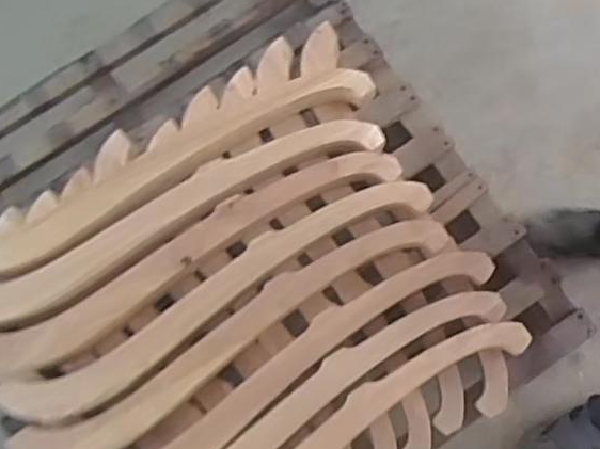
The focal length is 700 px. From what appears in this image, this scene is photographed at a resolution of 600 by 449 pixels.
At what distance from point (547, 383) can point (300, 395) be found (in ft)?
1.579

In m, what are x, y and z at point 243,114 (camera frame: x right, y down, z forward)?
(-0.088, -0.177, 1.179)

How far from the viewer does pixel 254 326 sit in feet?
3.588

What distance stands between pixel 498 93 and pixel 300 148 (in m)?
0.448

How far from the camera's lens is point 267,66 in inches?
50.21

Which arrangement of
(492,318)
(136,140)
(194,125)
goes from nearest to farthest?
1. (492,318)
2. (194,125)
3. (136,140)

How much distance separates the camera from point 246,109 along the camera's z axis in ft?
3.857

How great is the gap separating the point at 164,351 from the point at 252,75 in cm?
50.0

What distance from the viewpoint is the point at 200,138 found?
1.173 metres

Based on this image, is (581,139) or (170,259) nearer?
(170,259)

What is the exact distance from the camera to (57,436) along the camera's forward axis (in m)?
1.062

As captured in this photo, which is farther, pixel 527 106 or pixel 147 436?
pixel 527 106

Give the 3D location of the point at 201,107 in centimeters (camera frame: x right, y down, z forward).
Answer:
(-16.2, -19.4, 122.1)

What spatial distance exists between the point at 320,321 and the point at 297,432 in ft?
0.555

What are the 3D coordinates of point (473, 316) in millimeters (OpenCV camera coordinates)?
(267, 141, 1057)

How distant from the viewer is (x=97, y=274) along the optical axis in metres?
1.132

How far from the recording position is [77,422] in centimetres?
106.9

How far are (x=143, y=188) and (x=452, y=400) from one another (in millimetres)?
589

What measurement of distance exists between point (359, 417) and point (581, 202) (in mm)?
580

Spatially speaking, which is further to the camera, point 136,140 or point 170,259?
point 136,140

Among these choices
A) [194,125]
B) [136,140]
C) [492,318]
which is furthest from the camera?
[136,140]

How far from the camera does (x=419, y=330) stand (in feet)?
3.489

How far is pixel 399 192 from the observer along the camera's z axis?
1.126 meters
